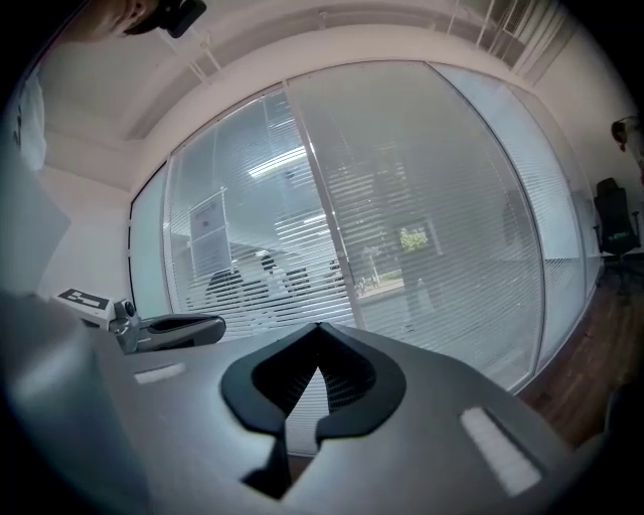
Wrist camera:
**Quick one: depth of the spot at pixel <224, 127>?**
I'd estimate 25 in.

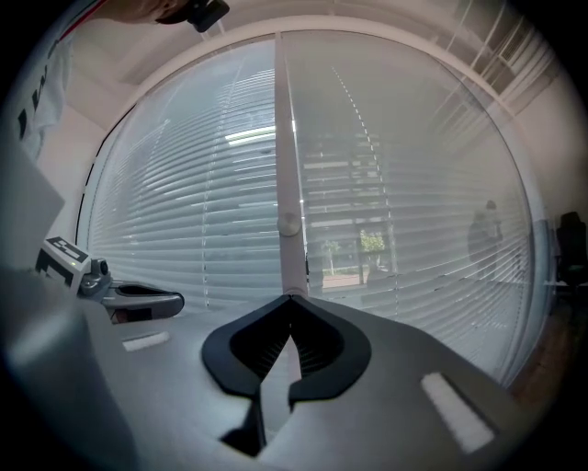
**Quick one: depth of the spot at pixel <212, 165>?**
I'd estimate 9 in.

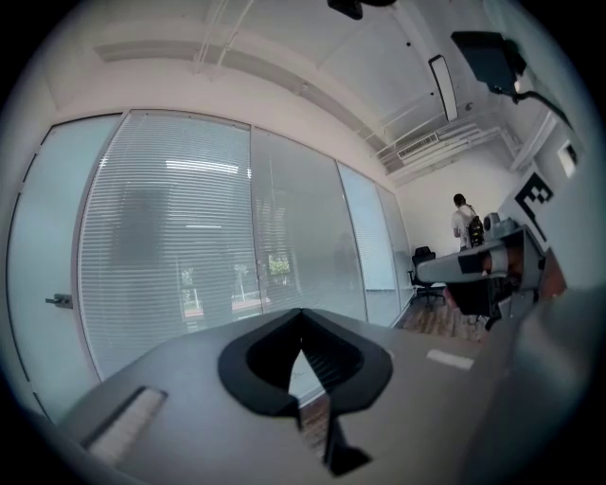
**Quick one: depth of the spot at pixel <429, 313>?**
I'd estimate 55 in.

